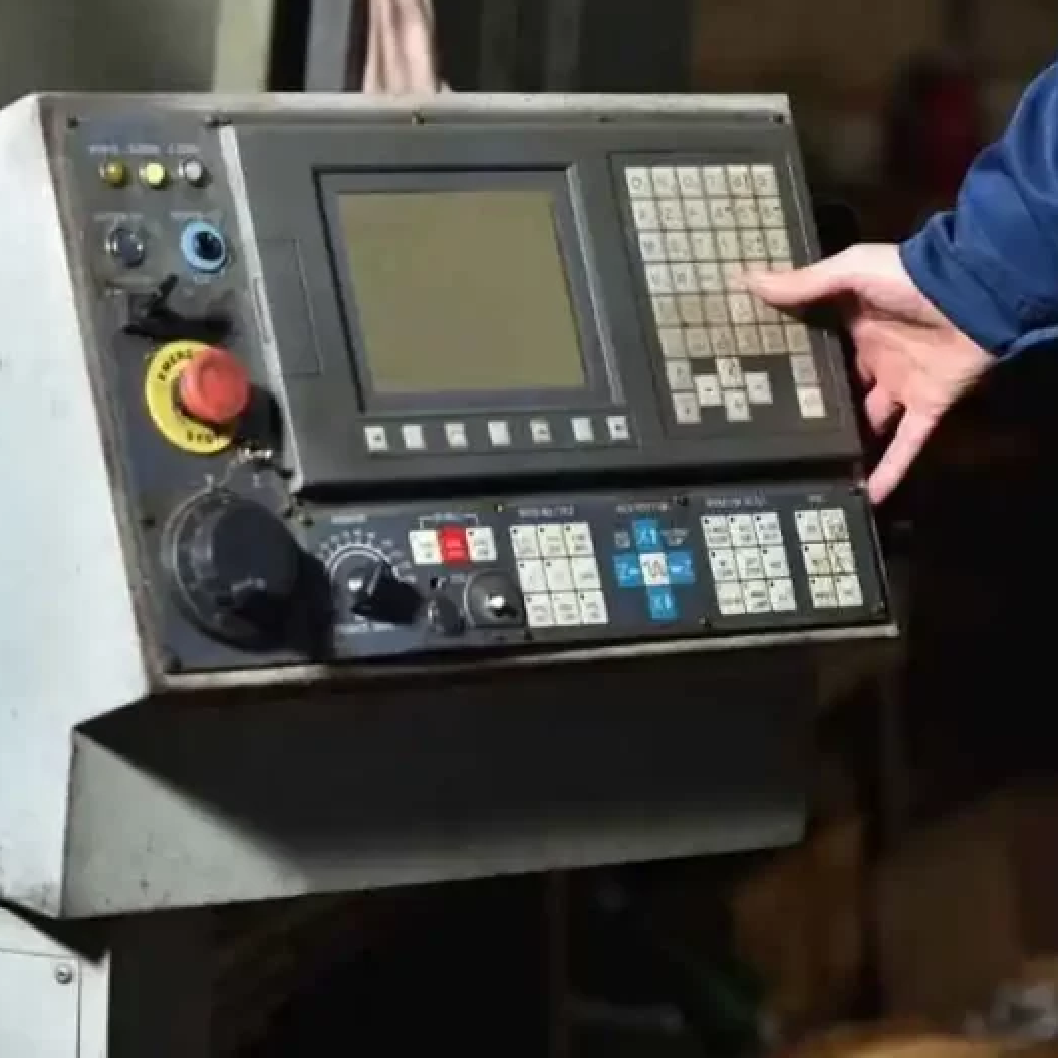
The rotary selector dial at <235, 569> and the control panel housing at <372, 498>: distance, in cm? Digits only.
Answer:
12.5
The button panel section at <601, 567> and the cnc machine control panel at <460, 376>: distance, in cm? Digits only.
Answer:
15.7
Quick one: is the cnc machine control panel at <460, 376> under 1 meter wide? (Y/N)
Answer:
Y
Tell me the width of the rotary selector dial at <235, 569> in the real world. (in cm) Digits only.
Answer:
8.1
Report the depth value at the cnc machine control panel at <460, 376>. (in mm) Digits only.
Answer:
2298
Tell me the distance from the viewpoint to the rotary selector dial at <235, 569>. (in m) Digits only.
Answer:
2.152
